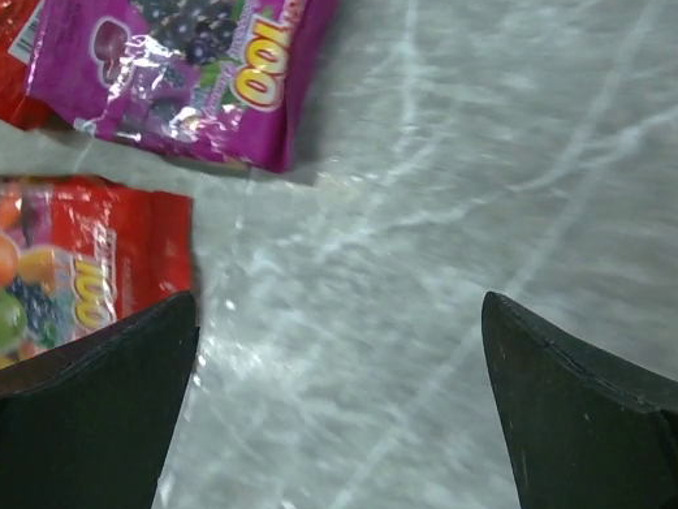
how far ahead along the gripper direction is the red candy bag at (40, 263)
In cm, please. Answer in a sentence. Only counting the approach direction, the red candy bag at (40, 263) is forward of the fingertip plane by 10.3 cm.
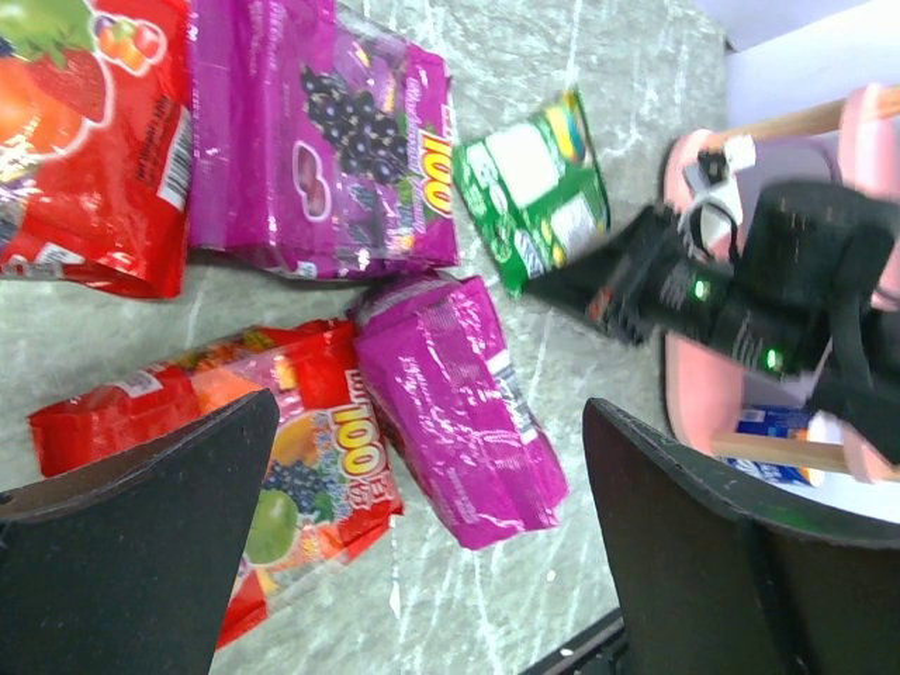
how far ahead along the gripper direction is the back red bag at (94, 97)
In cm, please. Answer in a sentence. Only counting the approach direction, the back red bag at (94, 97) is forward of the fingertip plane by 13.0 cm.
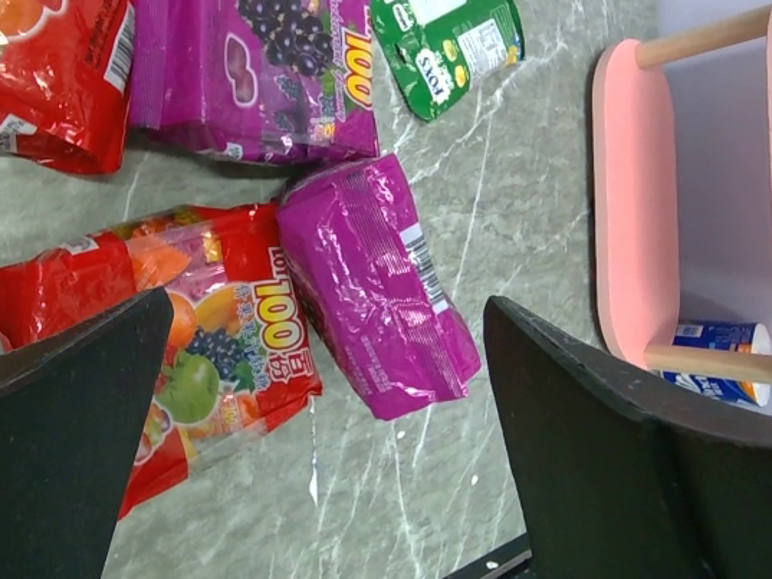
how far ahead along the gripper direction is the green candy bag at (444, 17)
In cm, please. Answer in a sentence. Only counting the approach direction, the green candy bag at (444, 17) is forward of the fingertip plane by 36.4 cm.
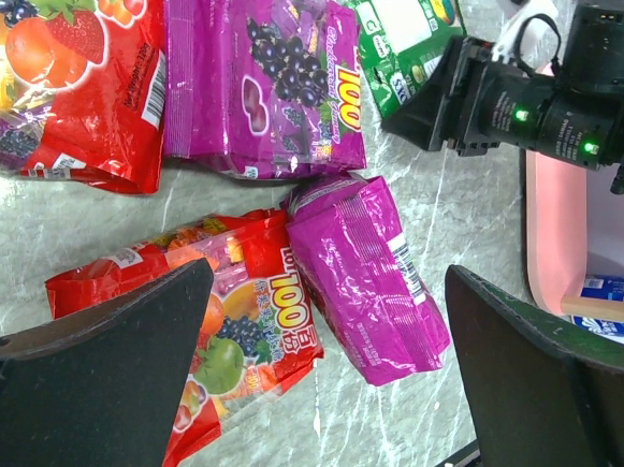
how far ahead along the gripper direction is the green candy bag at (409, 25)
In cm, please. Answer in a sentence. Only counting the approach direction, the green candy bag at (409, 25) is forward of the fingertip plane by 35.7 cm.
